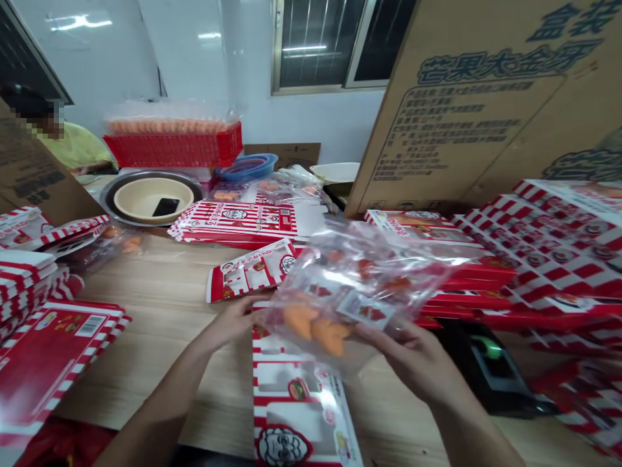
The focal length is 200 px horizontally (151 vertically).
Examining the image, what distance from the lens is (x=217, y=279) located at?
45.9 centimetres

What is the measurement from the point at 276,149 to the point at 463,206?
178.6 centimetres

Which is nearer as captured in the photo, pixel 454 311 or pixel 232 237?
pixel 454 311

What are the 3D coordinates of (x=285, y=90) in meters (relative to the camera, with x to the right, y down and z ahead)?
(-0.194, -1.461, 1.575)

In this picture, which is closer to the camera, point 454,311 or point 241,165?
point 454,311

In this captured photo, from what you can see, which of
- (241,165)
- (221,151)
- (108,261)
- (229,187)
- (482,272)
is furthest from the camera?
(241,165)

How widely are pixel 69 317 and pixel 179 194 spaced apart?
614 mm

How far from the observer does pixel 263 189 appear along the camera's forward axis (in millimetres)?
769

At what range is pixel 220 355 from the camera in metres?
0.338

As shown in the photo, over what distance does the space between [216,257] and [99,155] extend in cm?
140.9

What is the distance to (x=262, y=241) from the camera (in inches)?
22.44

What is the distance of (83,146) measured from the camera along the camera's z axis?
0.858 meters

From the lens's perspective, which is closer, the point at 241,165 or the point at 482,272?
the point at 482,272

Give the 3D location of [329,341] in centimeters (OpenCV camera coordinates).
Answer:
(1.8, 16.9, 25.8)

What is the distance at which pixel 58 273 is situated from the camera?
0.317 m

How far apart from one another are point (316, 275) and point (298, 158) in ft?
5.802

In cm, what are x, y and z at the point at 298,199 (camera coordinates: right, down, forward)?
(-5.0, -17.2, 78.8)

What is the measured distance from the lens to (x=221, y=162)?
0.685 meters

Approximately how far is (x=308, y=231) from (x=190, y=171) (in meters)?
0.590

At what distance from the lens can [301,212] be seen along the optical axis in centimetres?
71.4

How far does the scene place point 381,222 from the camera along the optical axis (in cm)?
43.2

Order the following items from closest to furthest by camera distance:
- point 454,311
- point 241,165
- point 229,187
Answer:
point 454,311, point 229,187, point 241,165

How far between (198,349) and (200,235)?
377 millimetres
